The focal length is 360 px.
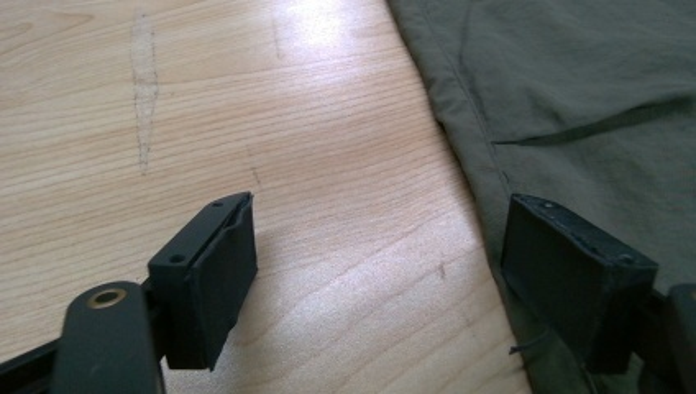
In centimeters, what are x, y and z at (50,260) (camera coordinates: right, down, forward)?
(-9.0, 1.9, 10.7)

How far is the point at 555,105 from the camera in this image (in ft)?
0.441

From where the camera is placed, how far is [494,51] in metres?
0.149

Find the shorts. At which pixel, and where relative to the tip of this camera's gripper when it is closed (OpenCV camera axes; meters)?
[593,115], offset (0.081, -0.038, 0.017)

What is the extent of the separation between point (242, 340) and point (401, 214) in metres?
0.060

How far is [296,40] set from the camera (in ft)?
0.508

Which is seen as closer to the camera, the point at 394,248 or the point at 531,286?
the point at 531,286

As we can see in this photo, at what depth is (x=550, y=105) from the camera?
0.135 m

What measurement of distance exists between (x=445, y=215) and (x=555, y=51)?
0.313ft

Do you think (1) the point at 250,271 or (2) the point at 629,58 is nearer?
(1) the point at 250,271

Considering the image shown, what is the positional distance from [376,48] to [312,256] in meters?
0.096

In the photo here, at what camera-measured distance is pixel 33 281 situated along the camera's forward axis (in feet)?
0.340

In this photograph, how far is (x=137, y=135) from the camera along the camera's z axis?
12.9 cm

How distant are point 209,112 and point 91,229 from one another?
0.056m

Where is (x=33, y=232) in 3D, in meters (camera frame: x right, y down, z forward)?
(-0.099, 0.011, 0.111)

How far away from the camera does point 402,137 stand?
130mm

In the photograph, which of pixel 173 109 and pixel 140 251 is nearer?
pixel 140 251

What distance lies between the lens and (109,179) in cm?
12.0
